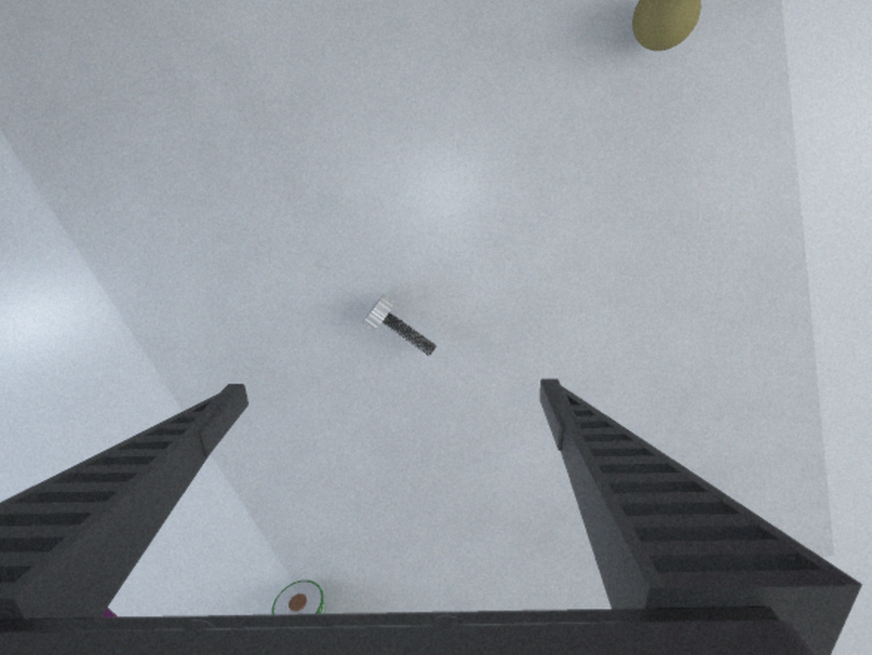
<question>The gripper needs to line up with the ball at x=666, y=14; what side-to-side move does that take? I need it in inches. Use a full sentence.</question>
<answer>The sideways correction needed to align the end effector with the ball at x=666, y=14 is 4.1 inches right.</answer>
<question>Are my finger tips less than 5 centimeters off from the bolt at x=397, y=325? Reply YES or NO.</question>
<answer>NO.</answer>
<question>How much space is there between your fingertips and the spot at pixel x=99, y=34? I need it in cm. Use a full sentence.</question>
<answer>The gap between the jaw tips and the spot at pixel x=99, y=34 is about 21.4 centimeters.</answer>
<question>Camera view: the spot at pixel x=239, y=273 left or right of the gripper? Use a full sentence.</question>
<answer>Relative to my fingers, the spot at pixel x=239, y=273 is on my left.</answer>
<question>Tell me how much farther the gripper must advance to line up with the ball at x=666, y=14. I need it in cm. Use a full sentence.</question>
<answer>The along-axis distance from the fingertips to the ball at x=666, y=14 works out to 7.7 centimeters.</answer>
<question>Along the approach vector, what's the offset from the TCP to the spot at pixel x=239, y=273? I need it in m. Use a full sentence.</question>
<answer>Measured along the approach axis, the fingertips are short of the spot at pixel x=239, y=273 by 0.103 meters.</answer>
